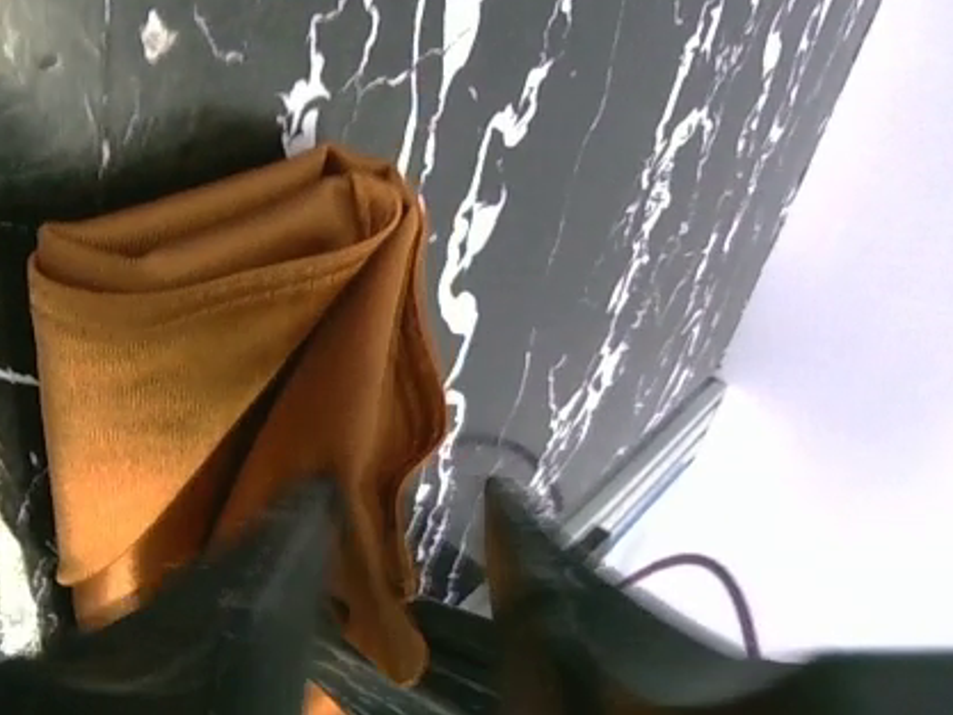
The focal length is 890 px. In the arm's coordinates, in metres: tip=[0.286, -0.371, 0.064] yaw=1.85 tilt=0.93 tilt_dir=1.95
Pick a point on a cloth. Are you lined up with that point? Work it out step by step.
Cloth: pixel (234, 327)
Where the gripper would land if lowered straight down: (347, 455)
Error right in the picture ≈ -0.002 m
Error up in the picture ≈ 0.020 m
Picture right, in the arm's axes = (cos(yaw), sin(yaw)) = (cos(1.85), sin(1.85)) = (-0.276, 0.961)
Picture up, in the arm's axes = (-sin(yaw), cos(yaw)) = (-0.961, -0.276)
Move = error right · picture right + error up · picture up = -0.002 · (-0.276, 0.961) + 0.020 · (-0.961, -0.276) = (-0.019, -0.007) m
Goal = tip + move = (0.286, -0.371) + (-0.019, -0.007) = (0.267, -0.378) m
Distance to move = √((-0.019)² + (-0.007)²) = 0.02025 m
Lined up (within 0.02 m)? 0.02025 ≥ 0.02, so no
